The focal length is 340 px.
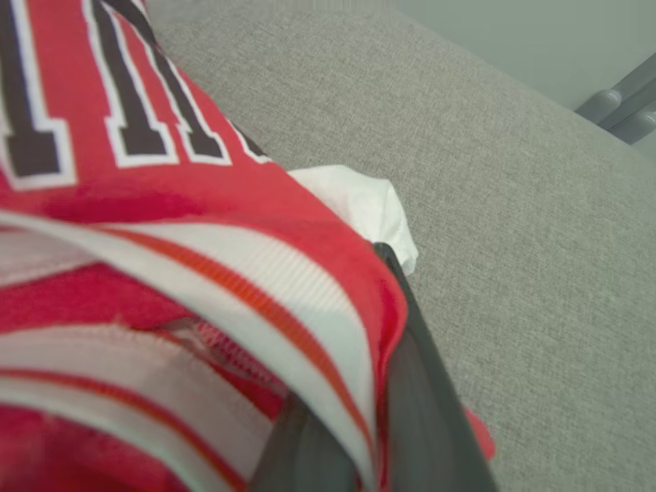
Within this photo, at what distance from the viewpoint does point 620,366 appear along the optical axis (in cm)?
14.5

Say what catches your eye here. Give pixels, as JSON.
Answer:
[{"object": "red-and-white fabric", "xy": [127, 272]}]

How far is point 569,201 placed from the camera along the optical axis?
175 millimetres

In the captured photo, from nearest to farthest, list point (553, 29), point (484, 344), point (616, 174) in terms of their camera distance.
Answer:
point (484, 344) → point (616, 174) → point (553, 29)

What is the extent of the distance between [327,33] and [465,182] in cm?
12.1

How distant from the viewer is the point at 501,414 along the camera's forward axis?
0.131 meters

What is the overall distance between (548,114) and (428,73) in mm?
85

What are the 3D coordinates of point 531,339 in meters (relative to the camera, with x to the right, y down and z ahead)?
(0.092, 0.043, 0.143)

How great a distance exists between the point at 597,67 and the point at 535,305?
1.542 feet

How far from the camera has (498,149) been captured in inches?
7.11

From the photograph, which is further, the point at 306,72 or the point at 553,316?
the point at 306,72

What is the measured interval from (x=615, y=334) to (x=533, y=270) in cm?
5.2

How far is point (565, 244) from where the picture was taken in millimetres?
164

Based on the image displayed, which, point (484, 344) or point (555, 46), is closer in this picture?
point (484, 344)

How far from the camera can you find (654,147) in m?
0.463

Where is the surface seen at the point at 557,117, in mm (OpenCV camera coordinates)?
(152, -85, 203)

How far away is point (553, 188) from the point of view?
17.7 centimetres

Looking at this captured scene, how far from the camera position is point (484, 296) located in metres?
0.147
